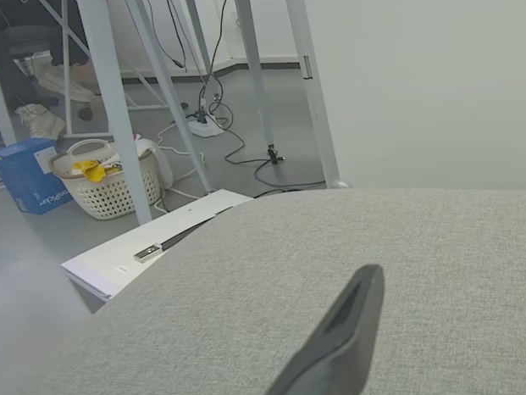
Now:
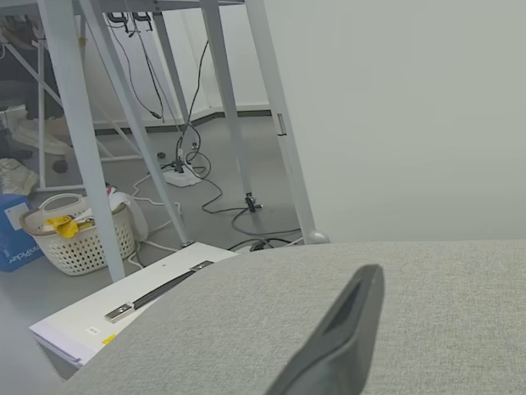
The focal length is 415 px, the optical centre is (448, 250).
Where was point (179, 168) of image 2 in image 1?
[202, 118]
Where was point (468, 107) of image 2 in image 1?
[503, 50]
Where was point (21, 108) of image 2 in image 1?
[46, 54]
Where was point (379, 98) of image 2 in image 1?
[411, 39]
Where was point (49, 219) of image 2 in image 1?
[77, 163]
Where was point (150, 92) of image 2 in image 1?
[172, 41]
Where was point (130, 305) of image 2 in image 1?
[157, 246]
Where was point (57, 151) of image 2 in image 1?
[82, 98]
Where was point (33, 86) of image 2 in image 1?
[57, 32]
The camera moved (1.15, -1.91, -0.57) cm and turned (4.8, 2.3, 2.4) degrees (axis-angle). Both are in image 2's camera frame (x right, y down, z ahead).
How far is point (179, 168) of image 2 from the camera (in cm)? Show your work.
Same point in image 1: (202, 118)
Lens distortion: small
With the camera's turn undone = (202, 118) rotated by (-4.8, -2.3, -2.4) degrees = (180, 163)
Parallax in y = 163 - 168 = -5 px, too small to triangulate
Depth by eye: about 179.1 cm
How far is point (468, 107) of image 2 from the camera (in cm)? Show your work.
Same point in image 1: (503, 50)
Lens distortion: small
With the camera's turn undone = (503, 50) rotated by (-4.8, -2.3, -2.4) degrees = (477, 90)
Parallax in y = 90 - 107 = -17 px
Pixels from centre = 90 - 250 = -160 px
Depth = (focal length * move down - pixels from centre * move ahead) / parallax = (415 * (-1.91) - (-160) * (-0.57)) / (-17) = (-792.65 - 91.2) / (-17) = -883.85 / (-17) = 52.0 cm
